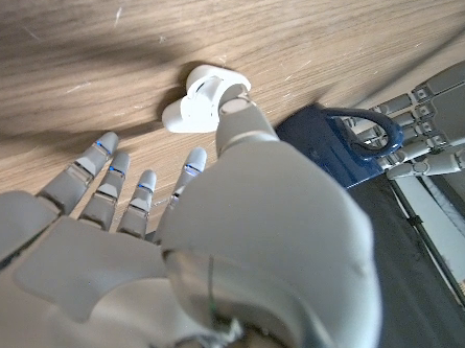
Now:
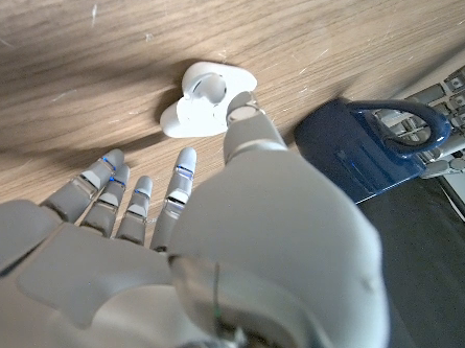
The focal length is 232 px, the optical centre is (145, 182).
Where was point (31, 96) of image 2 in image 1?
[48, 87]
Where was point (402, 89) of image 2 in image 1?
[366, 98]
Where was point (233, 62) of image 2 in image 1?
[231, 66]
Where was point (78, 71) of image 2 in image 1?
[95, 66]
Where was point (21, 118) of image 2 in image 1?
[35, 107]
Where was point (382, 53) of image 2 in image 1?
[354, 67]
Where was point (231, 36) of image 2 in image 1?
[233, 43]
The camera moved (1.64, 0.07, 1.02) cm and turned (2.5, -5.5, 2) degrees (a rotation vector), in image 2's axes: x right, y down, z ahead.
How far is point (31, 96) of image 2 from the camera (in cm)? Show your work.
Match in image 1: (48, 87)
Lens distortion: small, but non-square pixels can throw off triangulation
Depth by eye ≈ 11.2 cm
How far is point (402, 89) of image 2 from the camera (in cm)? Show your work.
Match in image 1: (366, 98)
Lens distortion: small, but non-square pixels can throw off triangulation
Depth by eye ≈ 27.6 cm
